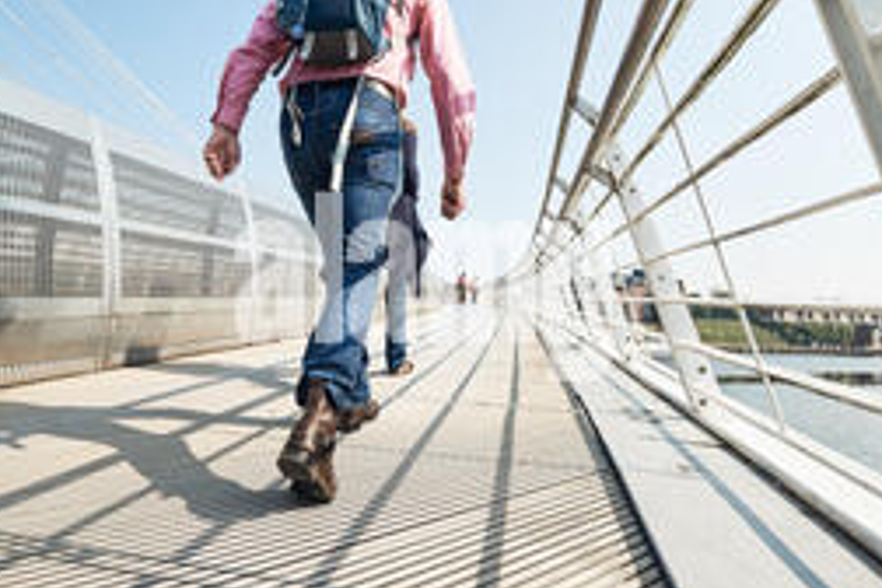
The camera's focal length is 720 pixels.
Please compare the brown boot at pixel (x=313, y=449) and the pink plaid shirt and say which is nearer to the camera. The brown boot
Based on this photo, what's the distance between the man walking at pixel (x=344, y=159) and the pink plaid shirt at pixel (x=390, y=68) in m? 0.3 meters
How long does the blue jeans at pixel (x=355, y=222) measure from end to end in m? 0.9 meters
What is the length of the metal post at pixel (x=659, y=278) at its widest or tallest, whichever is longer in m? 1.2 meters
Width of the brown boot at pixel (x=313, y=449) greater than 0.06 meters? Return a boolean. True
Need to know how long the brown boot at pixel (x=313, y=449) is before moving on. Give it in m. 0.3 meters
